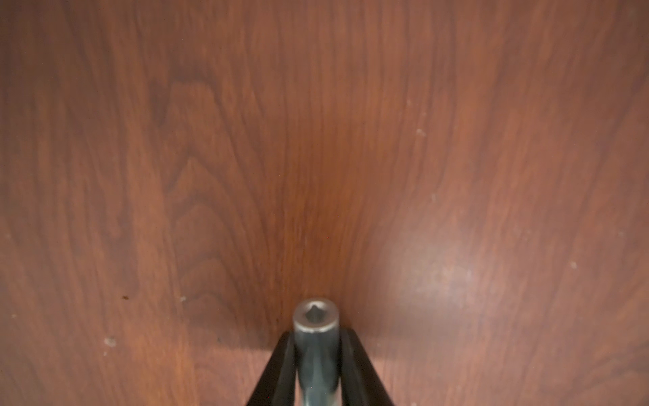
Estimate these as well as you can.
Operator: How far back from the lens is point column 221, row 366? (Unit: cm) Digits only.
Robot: 10.6
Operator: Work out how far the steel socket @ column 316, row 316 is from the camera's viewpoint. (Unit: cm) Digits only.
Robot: 8.5
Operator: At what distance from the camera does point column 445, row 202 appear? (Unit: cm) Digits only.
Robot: 7.9
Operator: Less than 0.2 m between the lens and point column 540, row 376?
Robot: Yes
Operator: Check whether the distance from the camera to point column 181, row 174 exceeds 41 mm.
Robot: Yes
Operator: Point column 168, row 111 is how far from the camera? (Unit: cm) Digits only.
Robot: 7.6
